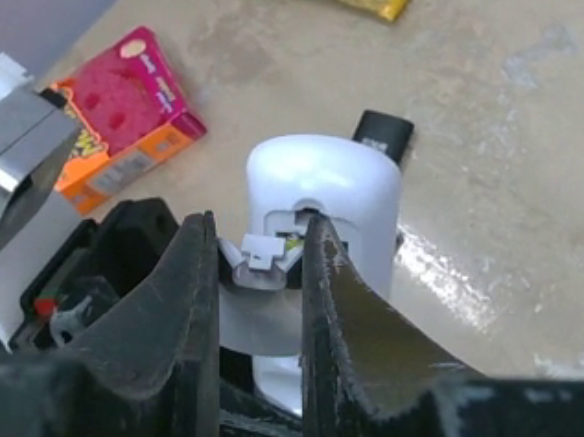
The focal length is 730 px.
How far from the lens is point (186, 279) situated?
108 millimetres

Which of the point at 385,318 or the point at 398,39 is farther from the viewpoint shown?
the point at 398,39

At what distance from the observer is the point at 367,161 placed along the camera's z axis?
206 mm

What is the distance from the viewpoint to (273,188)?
0.207 m

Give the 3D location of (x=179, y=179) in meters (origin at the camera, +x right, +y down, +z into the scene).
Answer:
(-0.090, -0.031, 0.576)

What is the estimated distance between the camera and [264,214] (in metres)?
0.212

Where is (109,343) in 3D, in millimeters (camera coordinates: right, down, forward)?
(-21, 14, 84)

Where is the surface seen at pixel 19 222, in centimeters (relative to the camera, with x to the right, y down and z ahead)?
(-8.6, 0.1, 22.5)

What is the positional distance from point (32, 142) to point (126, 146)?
354 millimetres

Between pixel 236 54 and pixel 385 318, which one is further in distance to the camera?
pixel 236 54

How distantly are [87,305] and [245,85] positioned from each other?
39.0cm

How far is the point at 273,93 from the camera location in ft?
1.886

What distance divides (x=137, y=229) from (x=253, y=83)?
0.349 metres

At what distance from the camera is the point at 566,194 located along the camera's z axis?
1.564 ft

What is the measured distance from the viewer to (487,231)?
485mm

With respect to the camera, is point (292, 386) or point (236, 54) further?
point (236, 54)

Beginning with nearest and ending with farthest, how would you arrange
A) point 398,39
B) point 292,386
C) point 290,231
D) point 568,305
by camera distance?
point 290,231, point 292,386, point 568,305, point 398,39

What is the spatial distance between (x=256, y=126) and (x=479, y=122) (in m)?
0.171

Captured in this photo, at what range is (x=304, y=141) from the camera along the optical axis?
0.683 feet

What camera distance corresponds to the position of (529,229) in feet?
1.564

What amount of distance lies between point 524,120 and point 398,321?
441 millimetres

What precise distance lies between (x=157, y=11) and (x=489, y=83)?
30.7 cm

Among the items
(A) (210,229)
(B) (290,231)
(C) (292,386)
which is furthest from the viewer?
(C) (292,386)
